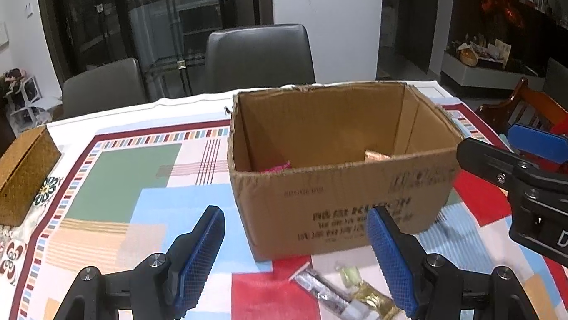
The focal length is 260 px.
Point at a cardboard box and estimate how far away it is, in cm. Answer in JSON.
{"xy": [306, 209], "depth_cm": 22.3}
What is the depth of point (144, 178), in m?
0.40
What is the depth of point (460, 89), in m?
2.04
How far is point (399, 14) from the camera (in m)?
2.99
